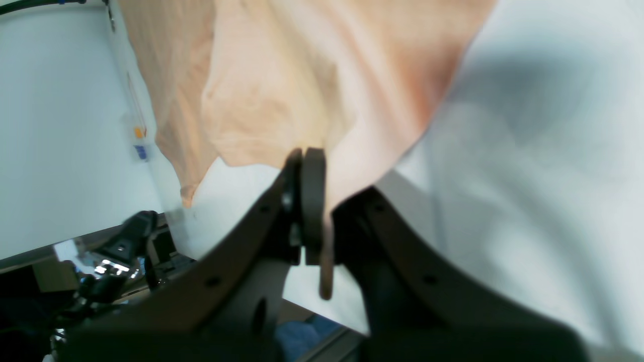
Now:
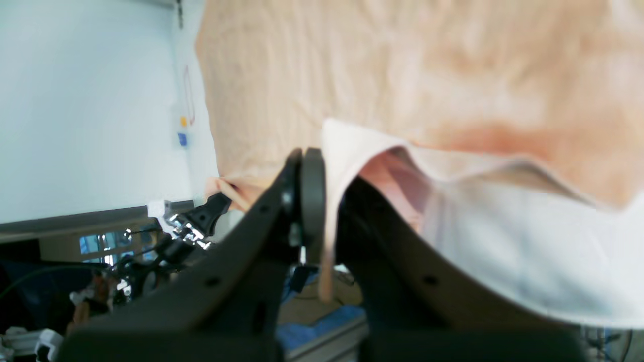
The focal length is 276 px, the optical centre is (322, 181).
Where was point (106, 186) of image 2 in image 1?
[65, 213]
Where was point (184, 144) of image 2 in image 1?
[143, 156]
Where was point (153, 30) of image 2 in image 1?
[86, 36]
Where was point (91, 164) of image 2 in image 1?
[43, 192]
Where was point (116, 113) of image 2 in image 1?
[61, 134]
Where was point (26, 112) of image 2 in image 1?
out of view
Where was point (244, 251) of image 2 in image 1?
on the gripper
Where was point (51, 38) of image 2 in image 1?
out of view
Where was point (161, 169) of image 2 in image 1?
[123, 186]
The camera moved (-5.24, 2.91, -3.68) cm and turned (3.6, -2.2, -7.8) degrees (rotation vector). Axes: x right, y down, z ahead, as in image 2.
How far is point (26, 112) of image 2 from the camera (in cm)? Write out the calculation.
Match in image 1: out of view, so can't triangulate
Estimated depth ≈ 75.0 cm
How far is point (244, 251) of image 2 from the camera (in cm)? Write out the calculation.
Match in image 1: it moves with the camera, so can't triangulate
Estimated depth ≈ 6.8 cm
